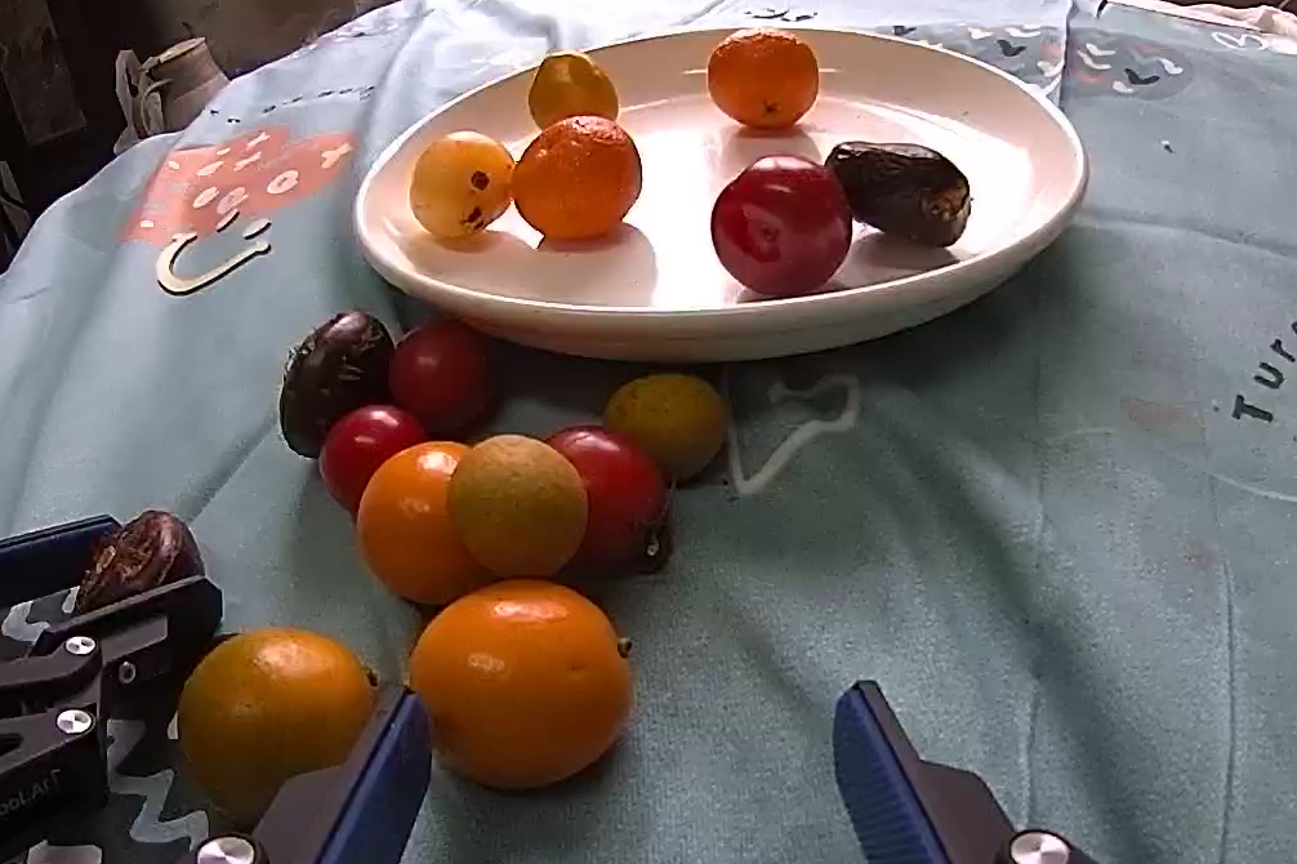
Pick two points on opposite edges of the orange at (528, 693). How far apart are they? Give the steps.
Real size ≈ 3.6 cm
Edge pixels: (486, 585), (563, 781)
Size in pixels = sqrt((563 - 486)^2 + (781 - 585)^2) = 211 px
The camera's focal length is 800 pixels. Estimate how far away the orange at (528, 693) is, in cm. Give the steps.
Depth = focal length * real size / size in pixels = 800 * 3.6 / 211 = 13.6 cm
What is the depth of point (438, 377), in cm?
19.9
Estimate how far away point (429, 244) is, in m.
0.259
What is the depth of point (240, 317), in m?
0.275
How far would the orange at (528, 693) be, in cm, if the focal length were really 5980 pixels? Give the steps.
Depth = focal length * real size / size in pixels = 5980 * 3.6 / 211 = 102.0 cm
